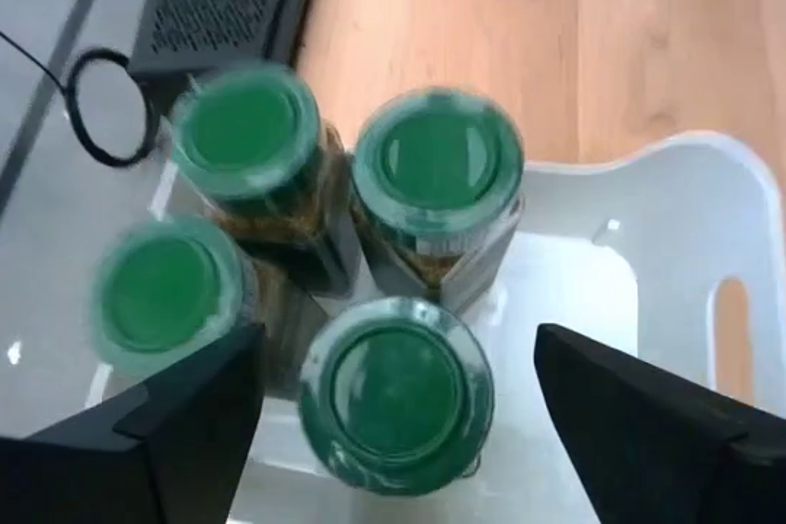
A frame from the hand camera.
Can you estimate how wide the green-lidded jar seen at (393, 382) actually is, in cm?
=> Approximately 4.3 cm.
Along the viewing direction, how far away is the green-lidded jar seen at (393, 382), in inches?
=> Roughly 4.1 in.
